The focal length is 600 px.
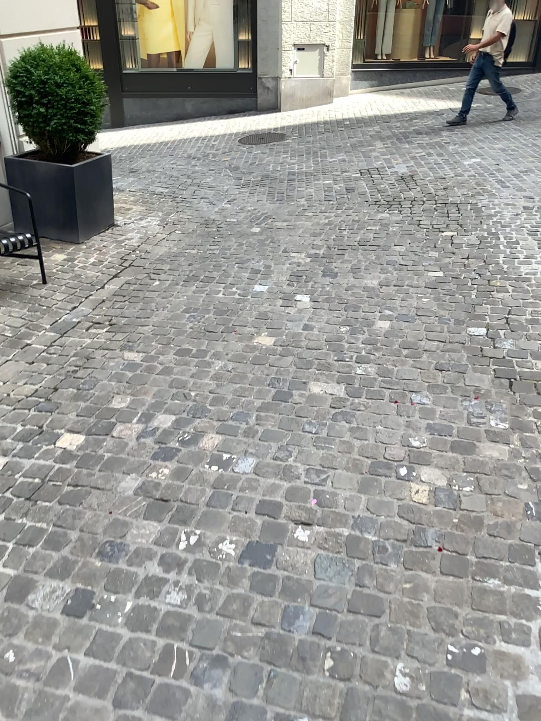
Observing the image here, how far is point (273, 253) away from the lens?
4.58 metres

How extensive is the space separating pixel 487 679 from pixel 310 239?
148 inches

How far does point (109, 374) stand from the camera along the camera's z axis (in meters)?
3.03

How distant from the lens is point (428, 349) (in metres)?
3.10

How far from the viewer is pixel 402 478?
222 cm

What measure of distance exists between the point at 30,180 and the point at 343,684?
14.1ft

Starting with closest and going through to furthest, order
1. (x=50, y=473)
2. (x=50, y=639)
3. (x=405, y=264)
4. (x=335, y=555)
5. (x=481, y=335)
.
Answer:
(x=50, y=639) → (x=335, y=555) → (x=50, y=473) → (x=481, y=335) → (x=405, y=264)

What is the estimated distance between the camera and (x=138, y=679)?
5.10ft

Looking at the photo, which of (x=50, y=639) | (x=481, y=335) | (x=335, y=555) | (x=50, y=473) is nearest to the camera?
(x=50, y=639)

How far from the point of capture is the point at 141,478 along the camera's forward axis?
228 cm

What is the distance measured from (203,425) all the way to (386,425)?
0.78 metres

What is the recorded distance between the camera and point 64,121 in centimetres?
448

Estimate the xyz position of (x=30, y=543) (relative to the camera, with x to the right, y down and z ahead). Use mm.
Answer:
(-797, 639, 2002)

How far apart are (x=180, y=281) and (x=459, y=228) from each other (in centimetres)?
235

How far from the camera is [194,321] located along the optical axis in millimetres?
3553

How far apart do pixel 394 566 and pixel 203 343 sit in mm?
1763

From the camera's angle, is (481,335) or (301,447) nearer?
(301,447)

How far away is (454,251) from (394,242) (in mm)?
474

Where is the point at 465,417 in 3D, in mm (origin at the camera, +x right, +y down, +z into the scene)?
(833, 273, 2549)

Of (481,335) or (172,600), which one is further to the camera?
(481,335)

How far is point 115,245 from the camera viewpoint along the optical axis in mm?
4828

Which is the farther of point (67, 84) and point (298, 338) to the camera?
point (67, 84)

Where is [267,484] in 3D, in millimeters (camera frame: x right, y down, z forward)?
(-6, 491, 2230)
